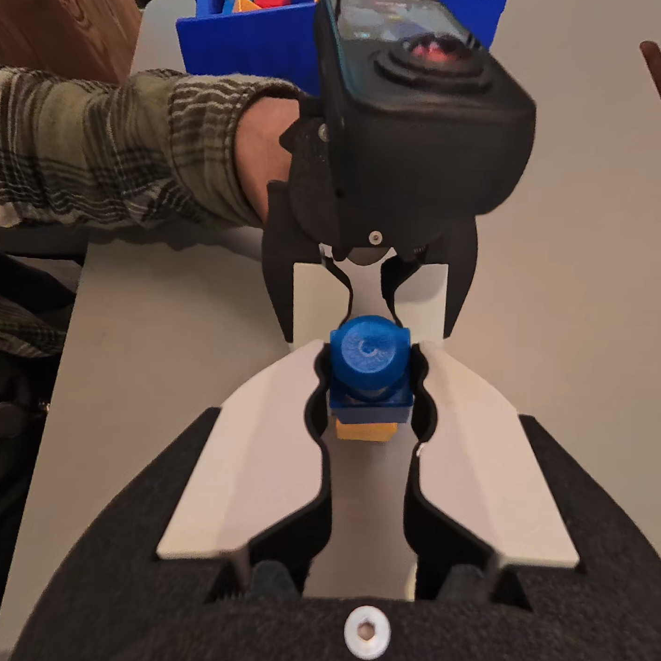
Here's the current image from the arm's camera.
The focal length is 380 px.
Looking at this photo, is the blue block at pixel x=369, y=374 or the worktop at pixel x=601, y=216 farther from where the picture was taken? -> The worktop sits farther back.
How much distance separates the camera from the spot at x=270, y=550, in mm? -> Estimated at 62 mm.
is the spot at x=352, y=80 more distant from the lens than the spot at x=83, y=144
Write 1 for yes and 0 for no. -> 0
How much distance separates the camera from the spot at x=132, y=503, in mm? -> Somewhere near 71 mm.
